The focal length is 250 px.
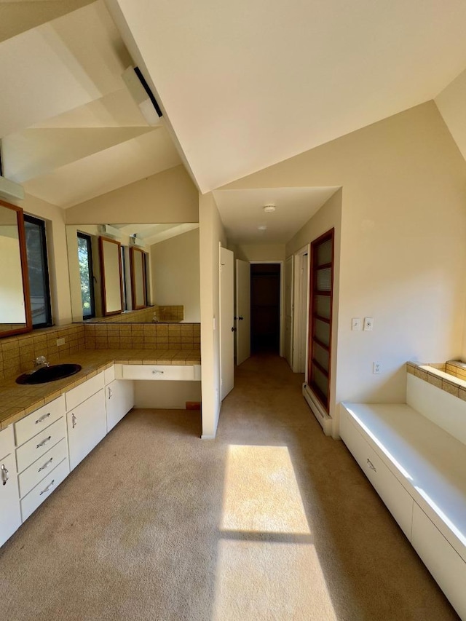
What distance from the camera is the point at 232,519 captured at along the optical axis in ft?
5.10

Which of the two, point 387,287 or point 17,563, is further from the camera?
point 387,287

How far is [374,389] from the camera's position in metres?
2.27

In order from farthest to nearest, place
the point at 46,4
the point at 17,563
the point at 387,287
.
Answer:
1. the point at 387,287
2. the point at 17,563
3. the point at 46,4

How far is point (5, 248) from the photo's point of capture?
2.10 m

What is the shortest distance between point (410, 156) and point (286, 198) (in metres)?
1.02

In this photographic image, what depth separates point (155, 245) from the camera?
117 inches

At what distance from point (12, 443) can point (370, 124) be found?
333cm

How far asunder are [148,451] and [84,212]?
251 cm

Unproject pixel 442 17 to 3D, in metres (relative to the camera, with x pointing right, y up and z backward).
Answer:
(0.97, 1.36, -1.15)

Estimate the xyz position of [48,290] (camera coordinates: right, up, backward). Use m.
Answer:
(-1.92, 0.20, -2.58)

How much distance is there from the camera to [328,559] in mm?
1321

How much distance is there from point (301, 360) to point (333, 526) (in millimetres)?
2788

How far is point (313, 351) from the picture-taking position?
10.5ft

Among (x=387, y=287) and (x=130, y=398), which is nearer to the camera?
(x=387, y=287)

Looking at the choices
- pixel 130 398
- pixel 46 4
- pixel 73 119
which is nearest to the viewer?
pixel 46 4

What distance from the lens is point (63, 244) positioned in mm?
2666

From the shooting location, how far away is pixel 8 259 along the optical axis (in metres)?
2.12

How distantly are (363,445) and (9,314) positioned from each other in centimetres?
311

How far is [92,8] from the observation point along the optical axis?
1.04m

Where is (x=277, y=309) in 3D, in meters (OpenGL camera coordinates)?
(1.14, 0.04, -6.31)

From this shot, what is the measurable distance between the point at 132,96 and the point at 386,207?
201cm
